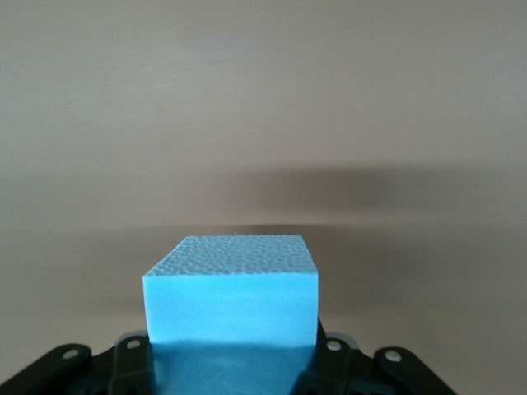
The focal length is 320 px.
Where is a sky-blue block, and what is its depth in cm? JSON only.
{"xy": [222, 290], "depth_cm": 10.8}
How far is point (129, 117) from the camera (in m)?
0.209
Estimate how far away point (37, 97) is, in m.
0.208
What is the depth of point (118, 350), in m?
0.113
